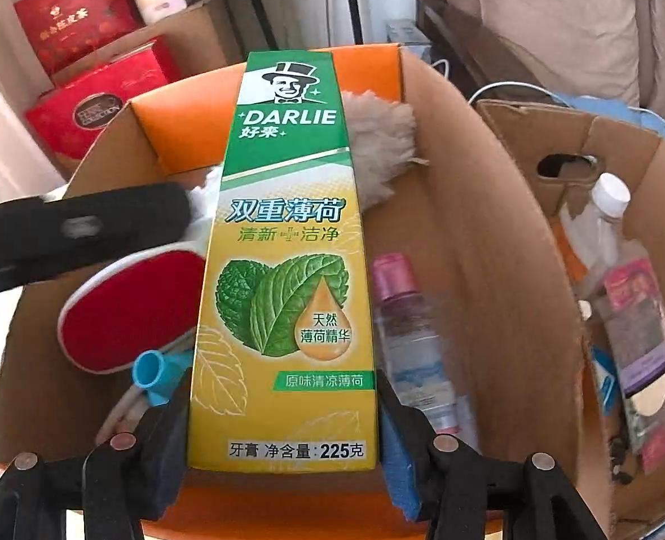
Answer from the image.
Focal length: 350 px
The scene depth at the spot at column 245, row 241 is 11.7 cm.
Of the spot at column 452, row 223 and the spot at column 112, row 309, the lower depth value goes to the spot at column 112, row 309.
The segment joining the spot at column 452, row 223 and the spot at column 507, row 205 has a length of 6.7 cm.
The distance from the camera to the spot at column 507, row 205 is 15.3 cm.
A straight line from the spot at column 47, row 262 to the spot at column 245, row 241 would be 6.8 cm long.
Measured from the camera, the spot at column 56, row 451 is 12.7 cm away.
